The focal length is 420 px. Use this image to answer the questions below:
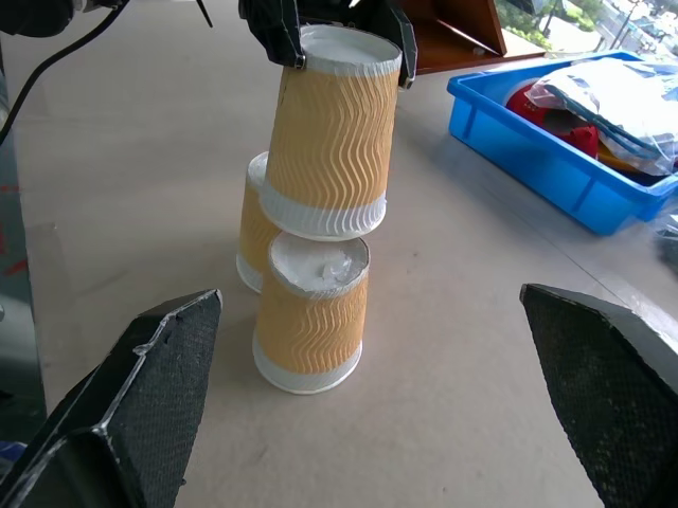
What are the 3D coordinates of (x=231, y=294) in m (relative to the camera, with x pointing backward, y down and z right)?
(-0.298, 0.030, -0.072)

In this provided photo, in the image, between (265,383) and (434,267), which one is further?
(434,267)

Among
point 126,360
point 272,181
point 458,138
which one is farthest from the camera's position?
point 458,138

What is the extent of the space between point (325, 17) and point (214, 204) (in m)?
0.18

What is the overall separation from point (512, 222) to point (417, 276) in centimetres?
13.1

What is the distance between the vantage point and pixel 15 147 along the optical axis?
0.38 m

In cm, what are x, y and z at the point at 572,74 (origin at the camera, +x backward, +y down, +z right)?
(-45.3, -19.6, 26.3)

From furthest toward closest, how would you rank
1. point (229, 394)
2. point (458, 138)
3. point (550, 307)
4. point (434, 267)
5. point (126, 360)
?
point (458, 138) → point (434, 267) → point (229, 394) → point (550, 307) → point (126, 360)

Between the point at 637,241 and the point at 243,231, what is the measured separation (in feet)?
1.22

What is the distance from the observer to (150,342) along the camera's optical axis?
67 millimetres

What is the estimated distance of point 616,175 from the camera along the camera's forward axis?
35.0cm

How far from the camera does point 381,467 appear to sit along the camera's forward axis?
22.9cm

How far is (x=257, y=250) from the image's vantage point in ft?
0.93

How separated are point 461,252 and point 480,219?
2.16 inches

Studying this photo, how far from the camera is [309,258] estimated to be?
0.22m

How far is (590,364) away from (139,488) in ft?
0.25

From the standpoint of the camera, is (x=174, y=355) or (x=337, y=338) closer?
(x=174, y=355)

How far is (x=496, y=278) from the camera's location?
342mm

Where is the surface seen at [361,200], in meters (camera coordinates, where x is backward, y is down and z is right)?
(-0.201, -0.025, 0.014)

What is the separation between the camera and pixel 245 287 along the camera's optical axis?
30.4 cm

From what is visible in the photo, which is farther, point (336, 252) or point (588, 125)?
point (588, 125)

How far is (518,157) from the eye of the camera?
427mm

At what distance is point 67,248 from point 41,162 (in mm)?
119
